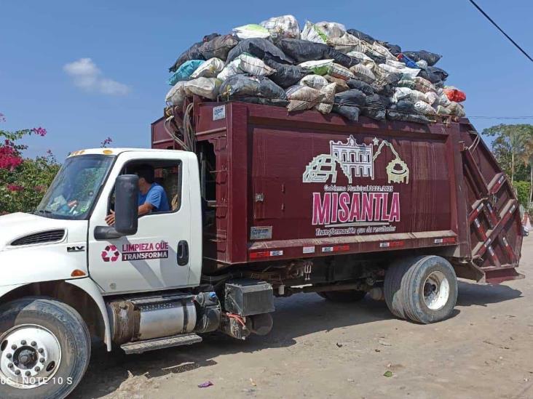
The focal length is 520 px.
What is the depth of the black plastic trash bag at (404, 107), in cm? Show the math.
Edge pixels: (389, 108), (414, 109)
Real span ≈ 36.5 cm
Apparent span = √((414 - 389)² + (109 - 108)²) = 25 px
Depth = focal length × real span / apparent span = 520 × 36.5 / 25 = 759.2 cm
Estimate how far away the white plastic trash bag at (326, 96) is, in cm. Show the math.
Edge pixels: (332, 82), (323, 114)
Real span ≈ 41.0 cm
Apparent span = √((332 - 323)² + (114 - 82)²) = 33 px
Depth = focal length × real span / apparent span = 520 × 41.0 / 33 = 646.1 cm
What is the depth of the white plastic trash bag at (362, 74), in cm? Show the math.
Edge pixels: (353, 65), (374, 81)
Real span ≈ 35.5 cm
Apparent span = √((374 - 353)² + (81 - 65)²) = 26 px
Depth = focal length × real span / apparent span = 520 × 35.5 / 26 = 710.0 cm
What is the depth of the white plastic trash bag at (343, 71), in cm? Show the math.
Edge pixels: (329, 67), (355, 77)
Real span ≈ 35.8 cm
Apparent span = √((355 - 329)² + (77 - 67)²) = 28 px
Depth = focal length × real span / apparent span = 520 × 35.8 / 28 = 664.9 cm
